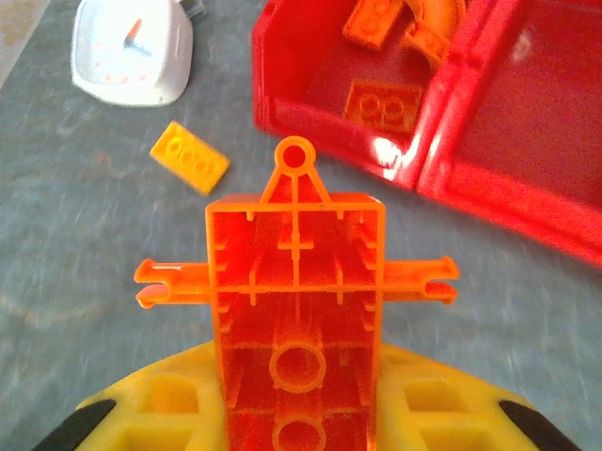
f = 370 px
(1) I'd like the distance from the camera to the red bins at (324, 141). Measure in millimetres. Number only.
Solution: 241
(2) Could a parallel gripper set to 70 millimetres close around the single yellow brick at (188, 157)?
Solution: yep
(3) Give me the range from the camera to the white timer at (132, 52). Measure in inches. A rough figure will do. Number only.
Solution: 12
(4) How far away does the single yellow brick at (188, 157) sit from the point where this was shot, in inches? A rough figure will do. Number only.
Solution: 12
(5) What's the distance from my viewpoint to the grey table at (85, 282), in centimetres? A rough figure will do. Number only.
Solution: 31
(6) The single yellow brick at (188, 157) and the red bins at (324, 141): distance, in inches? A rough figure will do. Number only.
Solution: 5
